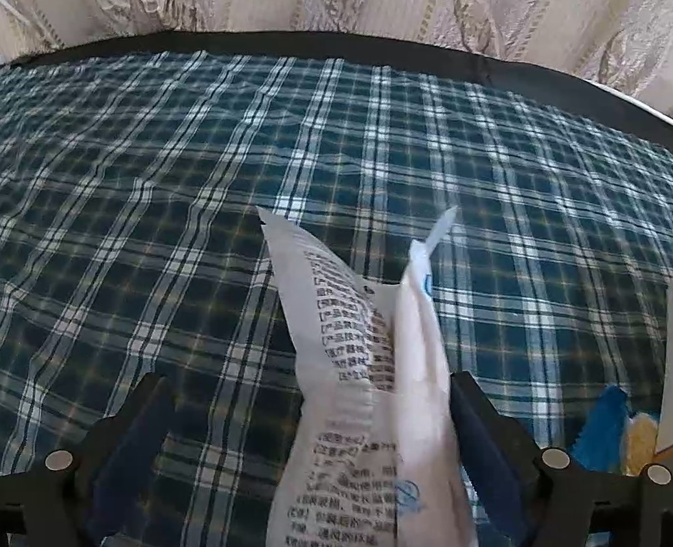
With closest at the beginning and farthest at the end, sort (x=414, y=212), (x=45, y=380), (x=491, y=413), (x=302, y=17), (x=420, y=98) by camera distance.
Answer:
(x=491, y=413) → (x=45, y=380) → (x=414, y=212) → (x=420, y=98) → (x=302, y=17)

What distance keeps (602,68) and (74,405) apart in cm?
49.5

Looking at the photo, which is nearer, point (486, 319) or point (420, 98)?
point (486, 319)

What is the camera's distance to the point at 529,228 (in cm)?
19.0

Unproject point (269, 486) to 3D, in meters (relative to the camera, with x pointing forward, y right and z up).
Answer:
(0.109, -0.020, -0.066)

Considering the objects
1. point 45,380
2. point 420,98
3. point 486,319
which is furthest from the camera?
point 420,98

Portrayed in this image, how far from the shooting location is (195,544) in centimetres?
9.4

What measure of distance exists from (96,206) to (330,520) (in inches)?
7.03

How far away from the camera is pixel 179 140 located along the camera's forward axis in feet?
0.695

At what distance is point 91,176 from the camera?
7.42 inches

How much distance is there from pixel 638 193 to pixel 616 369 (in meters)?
0.167

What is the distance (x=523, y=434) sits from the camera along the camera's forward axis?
8.0cm

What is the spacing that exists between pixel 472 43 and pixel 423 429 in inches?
14.50

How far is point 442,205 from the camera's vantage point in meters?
0.194

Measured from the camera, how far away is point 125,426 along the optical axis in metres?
0.074

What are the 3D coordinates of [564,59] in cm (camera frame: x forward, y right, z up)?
(31.7, 23.7, 21.5)

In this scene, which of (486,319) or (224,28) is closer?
(486,319)

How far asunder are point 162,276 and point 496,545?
0.160 meters

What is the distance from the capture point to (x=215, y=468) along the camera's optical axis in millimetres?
111

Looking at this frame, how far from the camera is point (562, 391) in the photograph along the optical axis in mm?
136

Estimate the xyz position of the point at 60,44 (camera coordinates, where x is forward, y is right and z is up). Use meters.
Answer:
(0.305, -0.297, 0.252)

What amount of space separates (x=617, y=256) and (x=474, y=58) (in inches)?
9.42

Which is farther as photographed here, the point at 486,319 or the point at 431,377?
the point at 486,319
